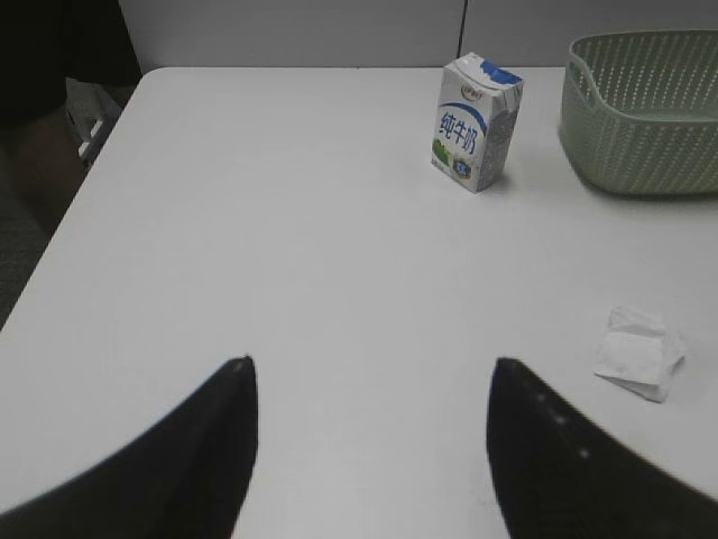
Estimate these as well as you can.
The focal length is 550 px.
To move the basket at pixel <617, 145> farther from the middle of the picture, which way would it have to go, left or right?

right

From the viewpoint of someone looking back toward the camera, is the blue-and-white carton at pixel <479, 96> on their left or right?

left

